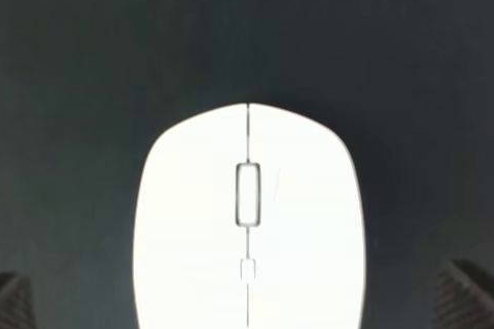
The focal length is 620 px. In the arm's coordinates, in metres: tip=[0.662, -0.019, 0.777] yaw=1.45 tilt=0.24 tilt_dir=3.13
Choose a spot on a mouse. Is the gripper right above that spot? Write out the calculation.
Mouse: pixel (249, 240)
Spot straight below the gripper: (232, 238)
Gap right in the image ≈ 0.004 m
Gap up in the image ≈ -0.001 m
Image right, in the arm's axes = (cos(yaw), sin(yaw)) = (cos(1.45), sin(1.45)) = (0.121, 0.993)
Image up, in the arm's axes = (-sin(yaw), cos(yaw)) = (-0.993, 0.121)
Move = gap right * image right + gap up * image up = 0.004 * (0.121, 0.993) + (-0.001) * (-0.993, 0.121) = (0.001, 0.004) m
Target = tip + move = (0.662, -0.019) + (0.001, 0.004) = (0.663, -0.015) m
Distance to move = sqrt(0.001^2 + 0.004^2) = 0.004 m
Lined up (within 0.02 m)? 0.004 < 0.02, so yes
